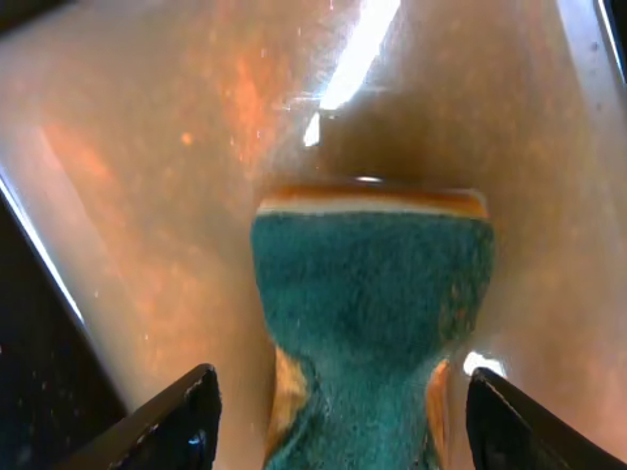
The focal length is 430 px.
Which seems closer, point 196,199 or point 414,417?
point 414,417

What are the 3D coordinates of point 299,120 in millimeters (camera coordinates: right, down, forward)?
(-4, -31, 117)

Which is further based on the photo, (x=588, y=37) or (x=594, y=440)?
(x=594, y=440)

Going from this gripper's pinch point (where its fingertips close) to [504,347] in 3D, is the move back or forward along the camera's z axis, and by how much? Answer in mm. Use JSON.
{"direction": "forward", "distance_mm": 30}

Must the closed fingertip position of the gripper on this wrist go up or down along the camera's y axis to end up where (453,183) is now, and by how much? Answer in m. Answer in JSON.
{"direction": "up", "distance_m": 0.049}

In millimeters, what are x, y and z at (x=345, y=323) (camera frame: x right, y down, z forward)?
(7, 20, 95)

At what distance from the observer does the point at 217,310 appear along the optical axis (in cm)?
13.4

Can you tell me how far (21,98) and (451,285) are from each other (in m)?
0.129

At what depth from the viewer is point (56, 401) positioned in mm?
126

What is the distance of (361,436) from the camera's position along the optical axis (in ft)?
0.337

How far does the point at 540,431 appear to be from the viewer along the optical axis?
2.42 inches

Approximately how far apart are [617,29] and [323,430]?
0.402 ft

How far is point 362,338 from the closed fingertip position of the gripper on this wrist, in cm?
1.2

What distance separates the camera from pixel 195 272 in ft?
0.432

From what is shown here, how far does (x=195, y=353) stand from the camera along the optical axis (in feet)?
0.454

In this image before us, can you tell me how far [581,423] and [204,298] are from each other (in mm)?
125

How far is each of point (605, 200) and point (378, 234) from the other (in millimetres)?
72

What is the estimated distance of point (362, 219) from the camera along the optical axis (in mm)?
88

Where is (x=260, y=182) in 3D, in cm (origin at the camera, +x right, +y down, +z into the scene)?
(-1.5, -1.5, 12.3)

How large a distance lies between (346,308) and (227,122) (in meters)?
0.063

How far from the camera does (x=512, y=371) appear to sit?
0.414 ft

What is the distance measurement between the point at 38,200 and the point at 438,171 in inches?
4.67

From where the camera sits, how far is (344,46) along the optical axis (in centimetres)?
11.1

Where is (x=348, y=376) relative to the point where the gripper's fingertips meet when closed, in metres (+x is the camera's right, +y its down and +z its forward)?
(0.002, -0.001, 0.004)
